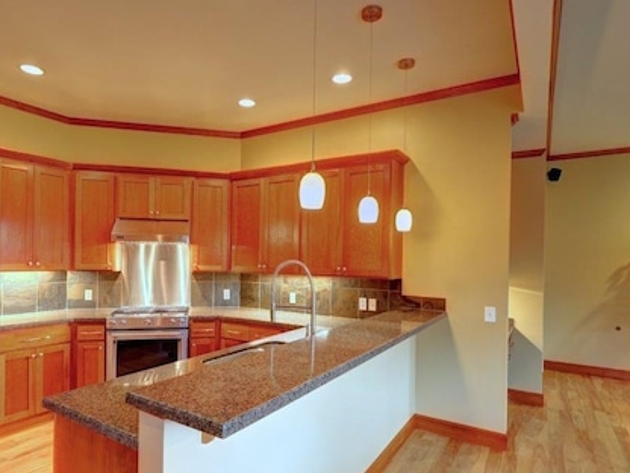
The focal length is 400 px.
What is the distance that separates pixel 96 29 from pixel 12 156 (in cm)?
167

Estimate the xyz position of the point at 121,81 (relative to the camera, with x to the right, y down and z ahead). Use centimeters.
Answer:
(-169, -134, 346)

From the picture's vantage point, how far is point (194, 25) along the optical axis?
2643mm

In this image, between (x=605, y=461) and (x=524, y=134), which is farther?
(x=524, y=134)

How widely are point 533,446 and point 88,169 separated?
487 cm

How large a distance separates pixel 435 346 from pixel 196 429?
285cm

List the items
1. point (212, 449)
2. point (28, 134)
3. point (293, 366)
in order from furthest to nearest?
point (28, 134), point (293, 366), point (212, 449)

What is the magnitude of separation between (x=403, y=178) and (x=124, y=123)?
3101 millimetres

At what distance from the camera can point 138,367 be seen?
368 centimetres

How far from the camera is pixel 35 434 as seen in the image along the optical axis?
3.15 metres

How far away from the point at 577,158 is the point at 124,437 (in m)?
6.43

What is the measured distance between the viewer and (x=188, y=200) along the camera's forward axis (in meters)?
4.30

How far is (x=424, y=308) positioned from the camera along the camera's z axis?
362cm

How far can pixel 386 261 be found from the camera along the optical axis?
3565 millimetres

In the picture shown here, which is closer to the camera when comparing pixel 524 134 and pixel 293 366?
pixel 293 366

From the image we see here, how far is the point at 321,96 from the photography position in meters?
3.82

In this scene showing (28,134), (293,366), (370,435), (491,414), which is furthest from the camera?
(28,134)

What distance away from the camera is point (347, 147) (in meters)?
4.15

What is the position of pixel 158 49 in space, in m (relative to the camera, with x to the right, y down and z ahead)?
(-1.16, -1.36, 2.95)

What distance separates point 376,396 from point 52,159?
368 cm

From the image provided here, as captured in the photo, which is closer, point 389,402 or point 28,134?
point 389,402

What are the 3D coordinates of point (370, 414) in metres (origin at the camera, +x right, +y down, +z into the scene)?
(0.37, 1.22, 2.67)

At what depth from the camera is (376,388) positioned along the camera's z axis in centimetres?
278
